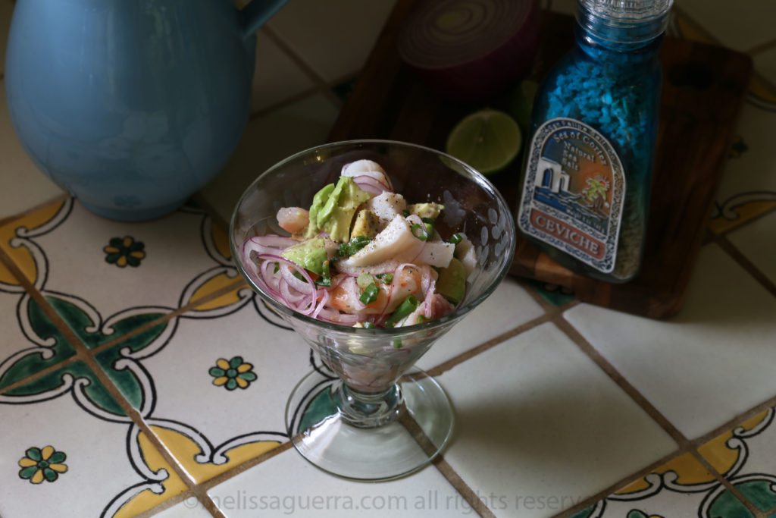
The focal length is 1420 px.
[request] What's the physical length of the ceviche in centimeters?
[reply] about 9.6 cm
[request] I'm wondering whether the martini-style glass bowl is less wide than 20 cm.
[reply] yes
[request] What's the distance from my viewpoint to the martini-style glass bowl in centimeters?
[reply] about 58.7 cm
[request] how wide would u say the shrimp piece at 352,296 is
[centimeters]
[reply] about 1.4 cm
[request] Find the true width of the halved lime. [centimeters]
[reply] about 3.9 cm
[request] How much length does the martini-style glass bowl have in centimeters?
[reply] about 14.8 cm
